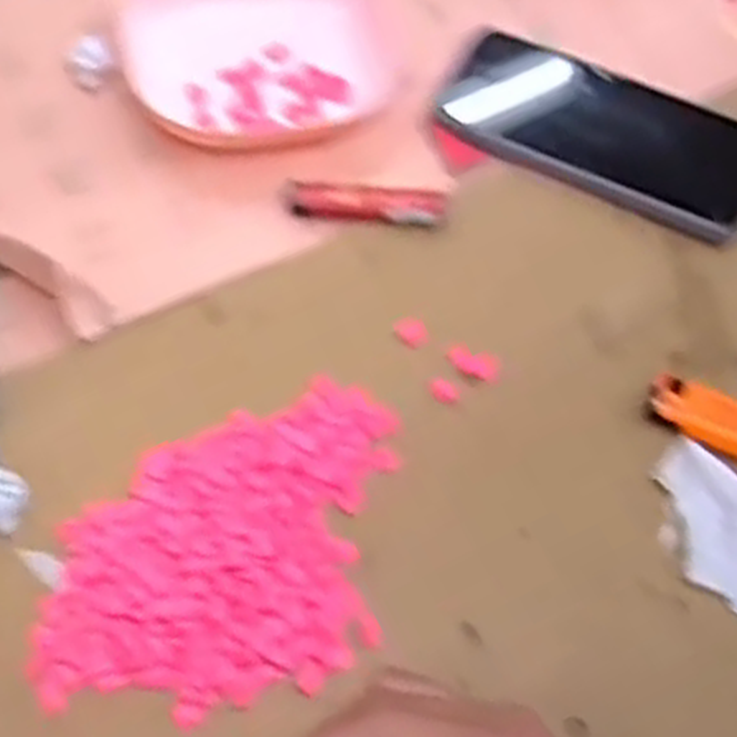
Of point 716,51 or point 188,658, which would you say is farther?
point 716,51

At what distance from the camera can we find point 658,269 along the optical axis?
52.4 cm

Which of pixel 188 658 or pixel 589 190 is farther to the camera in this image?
pixel 589 190

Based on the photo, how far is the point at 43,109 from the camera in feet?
1.823

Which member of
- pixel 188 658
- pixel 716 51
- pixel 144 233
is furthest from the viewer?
pixel 716 51

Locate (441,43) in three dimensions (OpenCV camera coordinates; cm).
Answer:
(3.9, -17.6, 59.3)

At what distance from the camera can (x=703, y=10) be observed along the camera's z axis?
0.628 metres

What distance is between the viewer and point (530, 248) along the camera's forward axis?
0.529m

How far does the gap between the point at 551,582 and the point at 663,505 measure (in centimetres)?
6.0

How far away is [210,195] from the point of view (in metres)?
0.531

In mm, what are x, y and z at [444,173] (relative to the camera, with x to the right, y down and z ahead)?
(38, -97, 551)

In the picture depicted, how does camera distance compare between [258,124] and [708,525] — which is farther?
[258,124]

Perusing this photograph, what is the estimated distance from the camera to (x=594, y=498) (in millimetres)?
473

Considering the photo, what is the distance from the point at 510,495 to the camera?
46.5 centimetres

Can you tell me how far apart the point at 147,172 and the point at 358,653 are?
25.4 cm

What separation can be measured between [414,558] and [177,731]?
11.3cm

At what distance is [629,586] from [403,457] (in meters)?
0.104

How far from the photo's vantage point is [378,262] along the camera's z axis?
0.517m

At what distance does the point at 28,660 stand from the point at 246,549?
89mm

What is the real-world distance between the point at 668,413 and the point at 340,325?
0.483ft

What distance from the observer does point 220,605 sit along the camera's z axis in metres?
0.423

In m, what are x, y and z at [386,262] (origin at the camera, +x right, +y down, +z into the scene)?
(0.008, -0.049, 0.517)

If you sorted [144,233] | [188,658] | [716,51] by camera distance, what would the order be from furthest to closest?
[716,51]
[144,233]
[188,658]
